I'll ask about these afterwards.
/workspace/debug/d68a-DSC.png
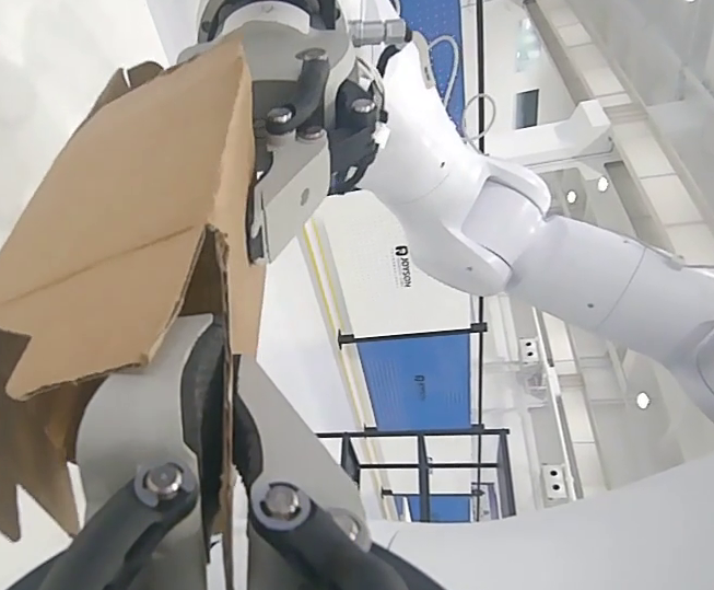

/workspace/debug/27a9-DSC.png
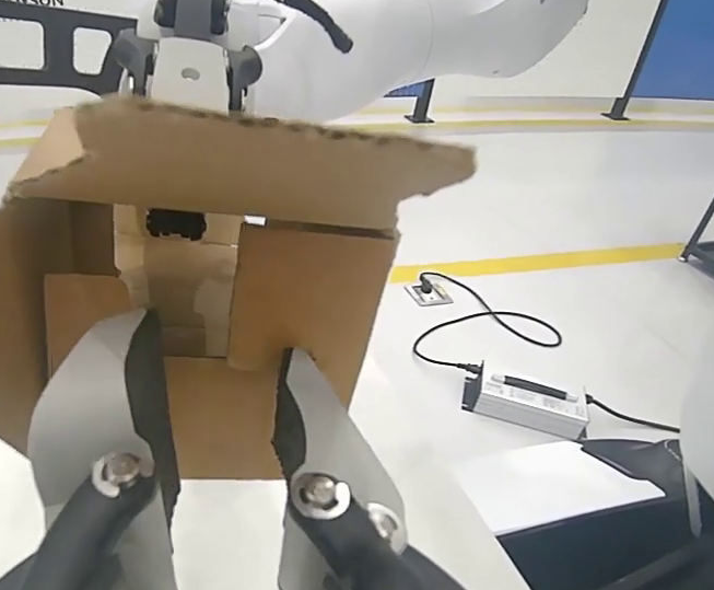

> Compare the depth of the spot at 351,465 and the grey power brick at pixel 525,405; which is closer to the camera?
The spot at 351,465.
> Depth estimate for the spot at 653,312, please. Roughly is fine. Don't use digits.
Six feet.
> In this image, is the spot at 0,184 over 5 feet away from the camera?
Yes.
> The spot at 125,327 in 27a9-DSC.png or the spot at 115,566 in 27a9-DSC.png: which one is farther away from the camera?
The spot at 125,327 in 27a9-DSC.png.
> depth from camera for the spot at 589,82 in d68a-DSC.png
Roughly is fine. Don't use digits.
Nineteen feet.
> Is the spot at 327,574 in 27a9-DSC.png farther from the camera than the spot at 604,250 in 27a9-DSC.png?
No.
